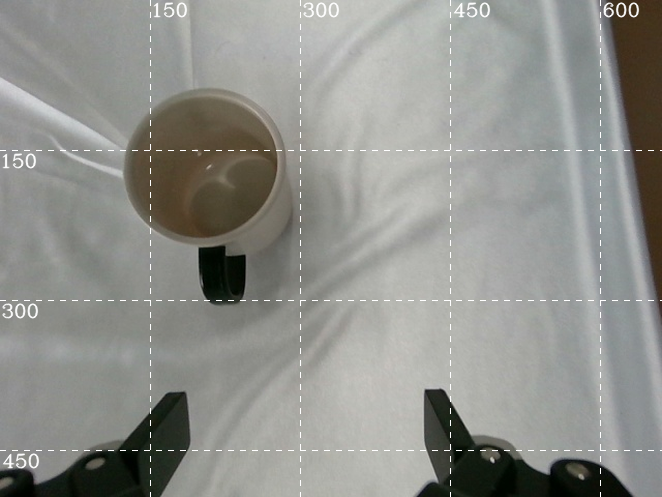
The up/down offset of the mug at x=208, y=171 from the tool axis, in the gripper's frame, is 103mm up.
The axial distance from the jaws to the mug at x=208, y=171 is 157mm.
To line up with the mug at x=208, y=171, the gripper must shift left.
